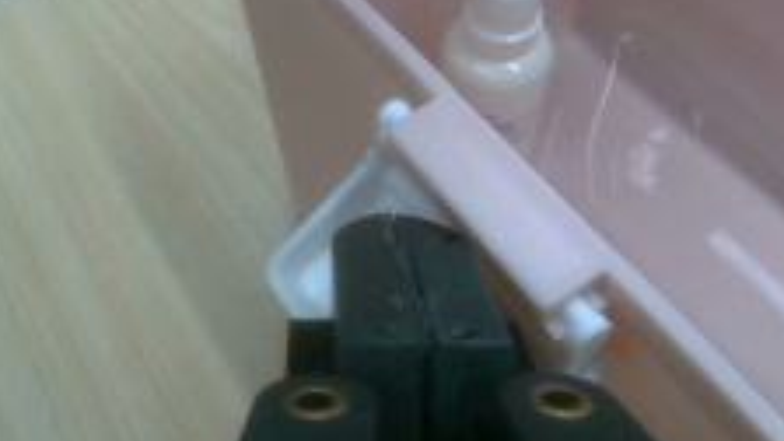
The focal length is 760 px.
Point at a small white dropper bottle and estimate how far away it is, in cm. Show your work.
Position in the image: (498, 43)
Edge pixels: (455, 21), (551, 53)
Span in the image = √((551 - 455)² + (53 - 21)²) = 101 px
Actual span ≈ 2.7 cm
Depth = focal length × actual span / span in the image = 760 × 2.7 / 101 = 20.3 cm
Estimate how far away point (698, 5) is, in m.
0.250
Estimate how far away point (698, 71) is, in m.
0.260
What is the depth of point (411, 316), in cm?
7.7
